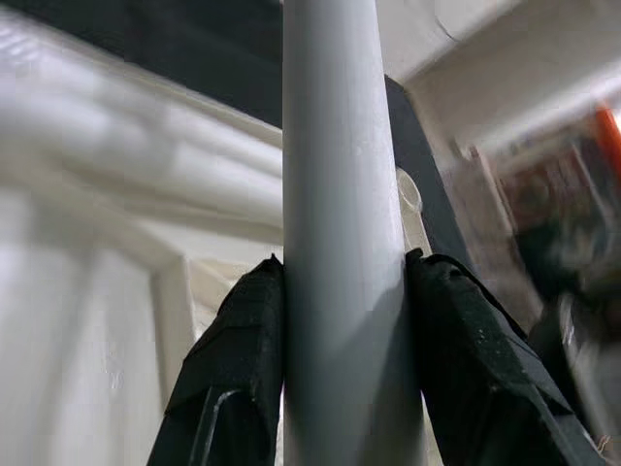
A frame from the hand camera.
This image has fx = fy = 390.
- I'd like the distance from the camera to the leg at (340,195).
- Approximately 9.2 cm.
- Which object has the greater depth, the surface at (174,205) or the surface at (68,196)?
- The surface at (174,205).
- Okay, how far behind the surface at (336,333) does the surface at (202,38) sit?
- Approximately 27.5 cm.
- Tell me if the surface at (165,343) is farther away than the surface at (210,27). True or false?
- False.
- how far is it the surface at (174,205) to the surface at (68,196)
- Approximately 5.4 cm.
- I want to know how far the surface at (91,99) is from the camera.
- Approximately 20.0 cm.
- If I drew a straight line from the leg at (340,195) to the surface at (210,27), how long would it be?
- Approximately 34.8 cm.
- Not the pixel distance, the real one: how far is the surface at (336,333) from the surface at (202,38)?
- Approximately 35.2 cm.
